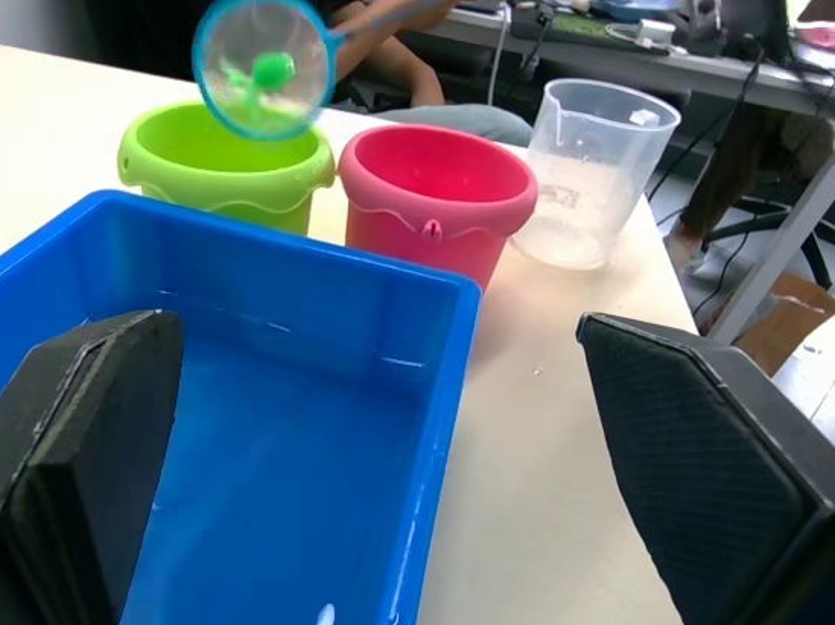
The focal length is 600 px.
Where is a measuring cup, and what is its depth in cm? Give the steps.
Position in the image: (592, 174)
Edges: (565, 268), (618, 85)
Size in pixels = sqrt((618 - 565)^2 + (268 - 85)^2) = 191 px
Actual size: about 13.7 cm
Distance = focal length * actual size / size in pixels = 600 * 13.7 / 191 = 43.0 cm
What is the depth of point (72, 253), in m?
0.278
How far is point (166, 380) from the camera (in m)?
0.089
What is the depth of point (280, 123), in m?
0.325
